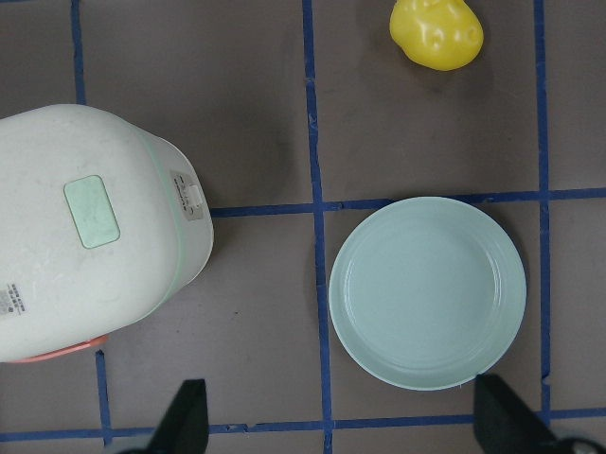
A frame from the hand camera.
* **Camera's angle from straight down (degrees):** 5 degrees
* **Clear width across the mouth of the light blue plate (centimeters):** 18.9 cm
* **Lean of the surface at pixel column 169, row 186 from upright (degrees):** 0 degrees
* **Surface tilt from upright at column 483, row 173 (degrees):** 90 degrees
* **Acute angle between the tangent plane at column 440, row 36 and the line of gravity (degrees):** 72 degrees
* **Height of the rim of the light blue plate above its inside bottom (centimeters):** 1.3 cm
